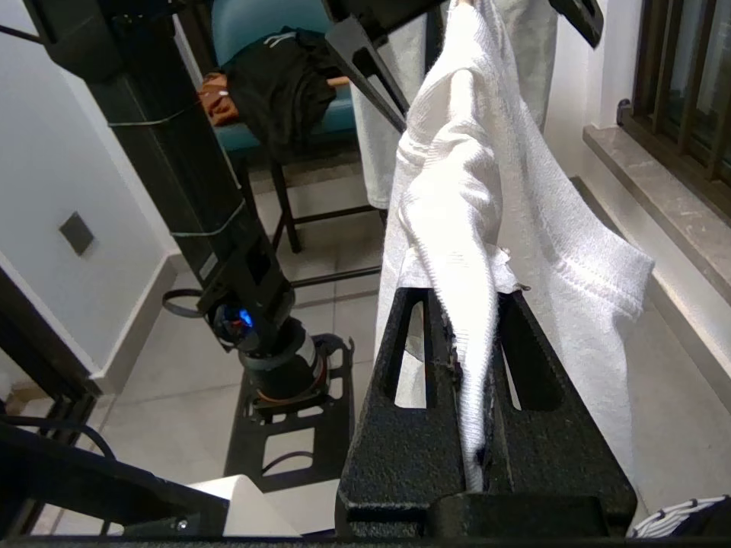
Prompt: Point <5, 218> is how far from the camera?
[1] 1.7ft
[2] 2.5ft
[3] 1.1ft
[4] 3.8ft
Response: 4

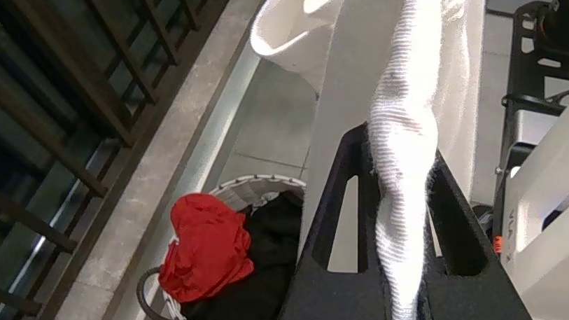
Prompt: Point <22, 258> is how far from the camera?
[1] 3.0ft
[2] 0.7ft
[3] 1.4ft
Response: 1

